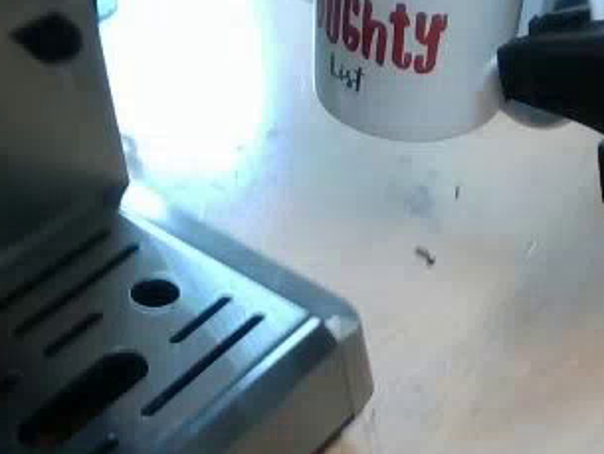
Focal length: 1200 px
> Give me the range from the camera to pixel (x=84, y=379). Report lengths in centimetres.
41 cm
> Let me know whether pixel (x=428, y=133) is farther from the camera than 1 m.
no
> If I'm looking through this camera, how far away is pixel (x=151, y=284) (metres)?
0.46 m
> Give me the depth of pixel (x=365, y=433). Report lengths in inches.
19 in
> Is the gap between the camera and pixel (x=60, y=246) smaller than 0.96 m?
yes
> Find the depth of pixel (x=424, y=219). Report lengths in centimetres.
59 cm
